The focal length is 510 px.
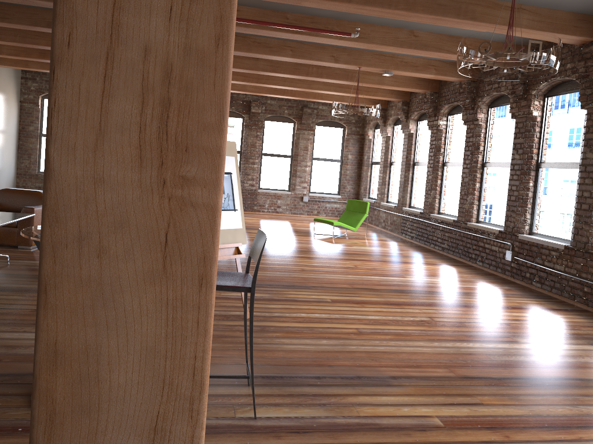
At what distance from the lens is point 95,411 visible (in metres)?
0.88

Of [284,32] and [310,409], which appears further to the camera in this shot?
[284,32]

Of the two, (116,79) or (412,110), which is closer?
(116,79)

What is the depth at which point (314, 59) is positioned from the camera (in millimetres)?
8274

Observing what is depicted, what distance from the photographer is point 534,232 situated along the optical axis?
7.32m

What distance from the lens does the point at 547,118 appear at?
726cm

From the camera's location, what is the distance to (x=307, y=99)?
1281cm

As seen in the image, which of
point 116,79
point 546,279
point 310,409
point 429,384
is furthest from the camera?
point 546,279

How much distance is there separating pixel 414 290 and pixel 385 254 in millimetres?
2684

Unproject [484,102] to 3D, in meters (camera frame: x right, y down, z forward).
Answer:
(3.17, -1.63, 8.65)

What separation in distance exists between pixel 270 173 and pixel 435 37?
8.30 metres

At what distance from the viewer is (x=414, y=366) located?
3.72 m

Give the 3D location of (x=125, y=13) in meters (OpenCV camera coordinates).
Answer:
(-0.28, -0.30, 0.84)

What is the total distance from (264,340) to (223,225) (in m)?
1.06

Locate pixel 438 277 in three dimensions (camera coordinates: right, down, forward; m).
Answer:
(2.00, 1.12, 7.26)

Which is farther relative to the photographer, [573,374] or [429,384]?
[573,374]

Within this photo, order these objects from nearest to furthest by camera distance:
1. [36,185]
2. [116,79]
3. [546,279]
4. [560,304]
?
[116,79] → [560,304] → [546,279] → [36,185]

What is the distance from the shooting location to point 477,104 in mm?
8719

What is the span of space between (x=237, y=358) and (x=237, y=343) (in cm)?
31

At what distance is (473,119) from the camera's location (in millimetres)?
8872

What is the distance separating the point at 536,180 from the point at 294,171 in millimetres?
8239

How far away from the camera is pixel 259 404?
2932 millimetres

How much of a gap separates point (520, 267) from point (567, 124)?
2086 mm
